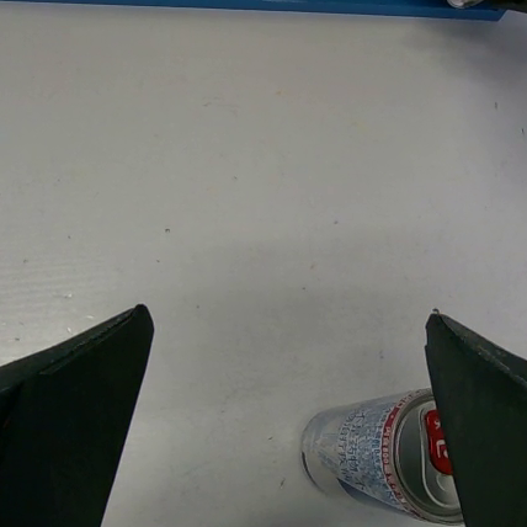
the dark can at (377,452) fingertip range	3 inches
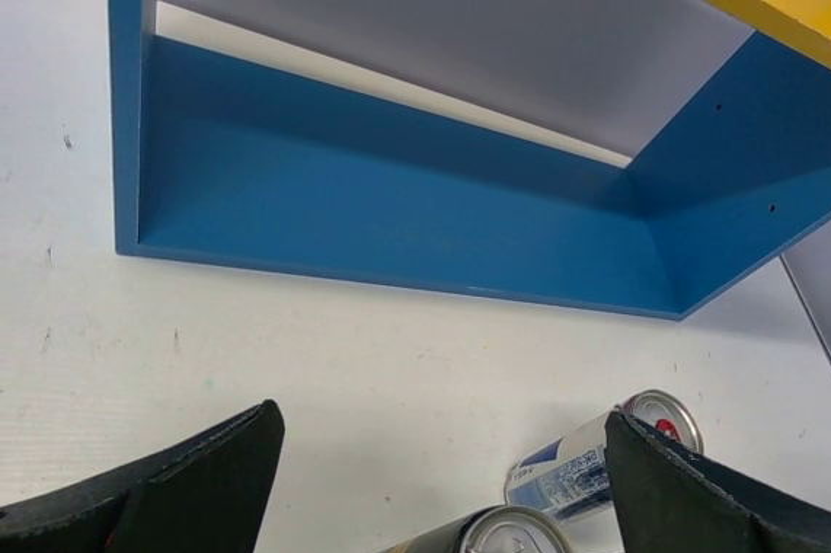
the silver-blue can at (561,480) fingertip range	9 inches
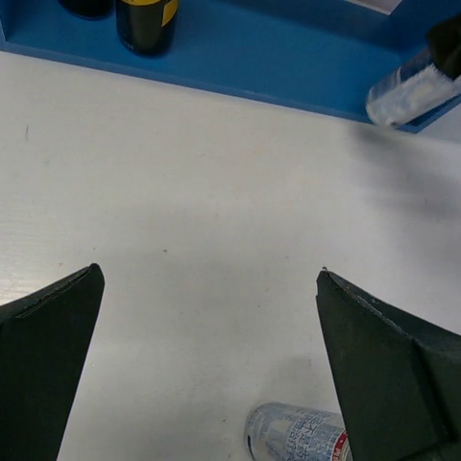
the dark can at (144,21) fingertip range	11 inches
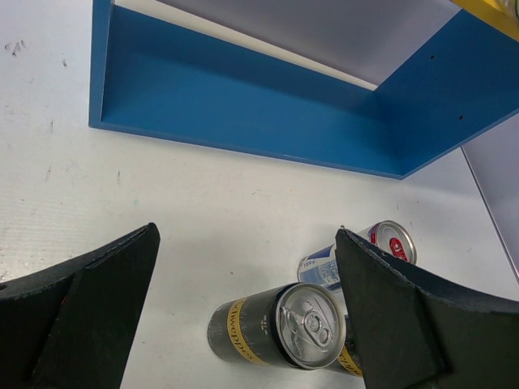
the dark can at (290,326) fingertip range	4 inches
